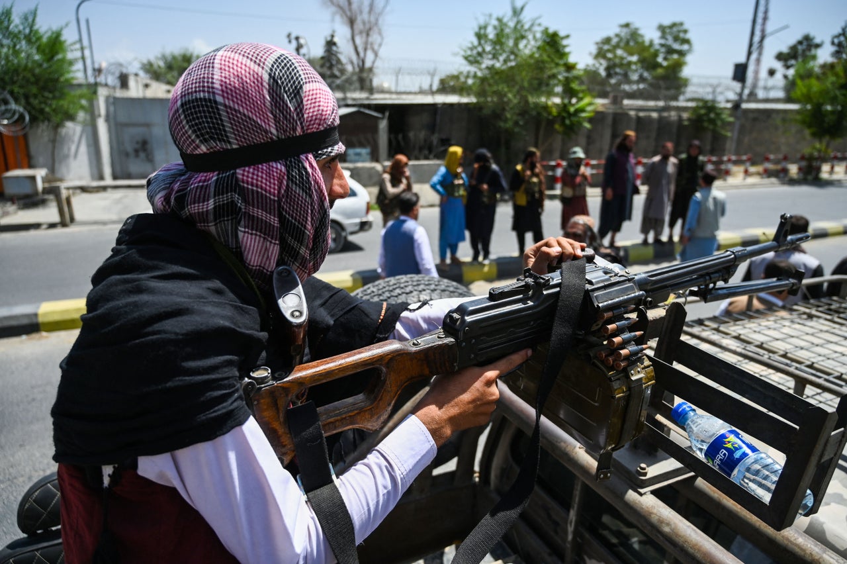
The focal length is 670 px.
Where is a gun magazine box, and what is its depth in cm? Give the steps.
Pixel: (589, 398)
Endpoints: (508, 375), (646, 413)
Size in pixels = sqrt((646 - 508)^2 + (413 - 375)^2) = 143 px
True size ≈ 24.5 cm
Depth = focal length * true size / size in pixels = 670 * 24.5 / 143 = 114.8 cm
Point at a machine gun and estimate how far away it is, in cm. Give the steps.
Pixel: (520, 325)
Endpoints: (253, 410), (799, 282)
Size in pixels = sqrt((799 - 253)^2 + (410 - 282)^2) = 561 px
True size ≈ 94.0 cm
Depth = focal length * true size / size in pixels = 670 * 94.0 / 561 = 112.3 cm
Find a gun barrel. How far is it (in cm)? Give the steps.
Pixel: (708, 267)
Endpoints: (638, 287), (810, 236)
Size in pixels = sqrt((810 - 638)^2 + (287 - 236)^2) = 179 px
True size ≈ 36.1 cm
Depth = focal length * true size / size in pixels = 670 * 36.1 / 179 = 135.1 cm
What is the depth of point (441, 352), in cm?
109.9
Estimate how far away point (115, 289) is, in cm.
86.3
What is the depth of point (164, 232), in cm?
92.7
